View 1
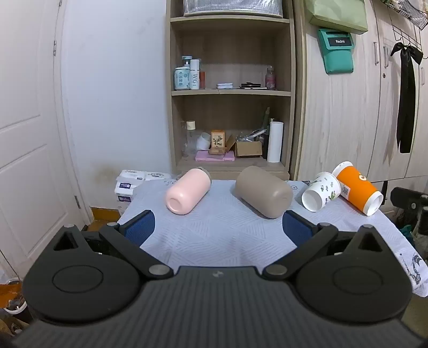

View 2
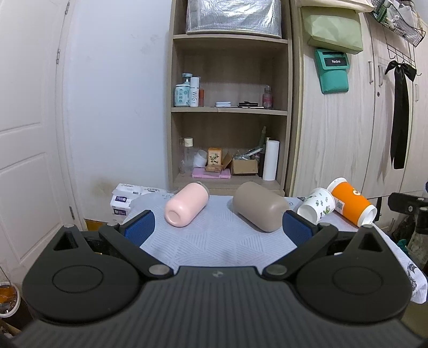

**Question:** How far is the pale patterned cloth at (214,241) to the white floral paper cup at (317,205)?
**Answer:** Best guess: 224 millimeters.

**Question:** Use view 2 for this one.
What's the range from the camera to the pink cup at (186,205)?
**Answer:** Estimated at 377 millimeters.

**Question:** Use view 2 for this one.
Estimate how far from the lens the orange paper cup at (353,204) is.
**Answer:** It's about 376 millimeters away.

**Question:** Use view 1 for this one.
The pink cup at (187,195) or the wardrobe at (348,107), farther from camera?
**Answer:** The wardrobe lies farther out.

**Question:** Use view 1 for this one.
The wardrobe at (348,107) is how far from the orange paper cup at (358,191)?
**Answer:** It comes to 442 millimeters.

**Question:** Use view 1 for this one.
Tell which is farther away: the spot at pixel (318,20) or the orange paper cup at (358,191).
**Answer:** The more distant is the spot at pixel (318,20).

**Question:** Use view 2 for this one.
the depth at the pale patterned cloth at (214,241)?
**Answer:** 346 millimeters, roughly.

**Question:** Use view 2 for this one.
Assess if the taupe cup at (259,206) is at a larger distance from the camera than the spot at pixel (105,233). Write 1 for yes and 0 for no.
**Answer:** 1

